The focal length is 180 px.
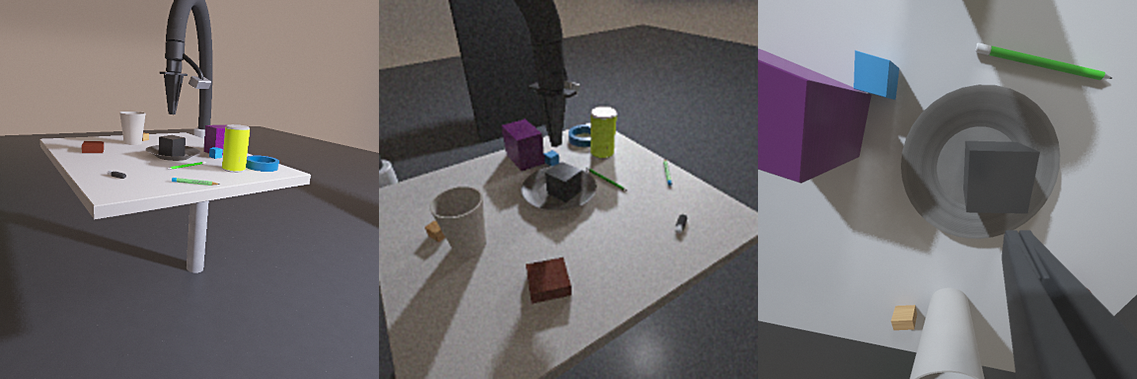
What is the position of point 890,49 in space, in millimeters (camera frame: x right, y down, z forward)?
(-53, -134, 177)

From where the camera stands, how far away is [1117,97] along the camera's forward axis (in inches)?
7.25

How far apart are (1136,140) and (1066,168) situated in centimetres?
8.0

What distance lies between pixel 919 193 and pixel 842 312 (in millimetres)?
279

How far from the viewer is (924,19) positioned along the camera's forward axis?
0.549 ft

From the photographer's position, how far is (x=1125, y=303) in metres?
0.30

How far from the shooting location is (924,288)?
11.78 inches

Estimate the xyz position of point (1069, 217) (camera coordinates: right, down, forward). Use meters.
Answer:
(0.166, 0.038, 0.240)

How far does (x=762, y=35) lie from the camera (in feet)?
0.58

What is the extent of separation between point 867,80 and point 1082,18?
0.20 meters

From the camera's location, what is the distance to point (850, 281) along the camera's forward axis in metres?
0.30

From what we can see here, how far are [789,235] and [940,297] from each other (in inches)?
9.23

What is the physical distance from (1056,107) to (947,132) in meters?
0.12

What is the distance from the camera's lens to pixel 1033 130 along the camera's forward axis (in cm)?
18.7

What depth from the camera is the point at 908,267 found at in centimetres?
28.3

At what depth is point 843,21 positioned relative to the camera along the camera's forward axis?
17.1cm

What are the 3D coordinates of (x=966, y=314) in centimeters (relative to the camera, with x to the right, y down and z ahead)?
(2.8, 18.0, 26.2)

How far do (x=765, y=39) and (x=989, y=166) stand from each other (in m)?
0.24
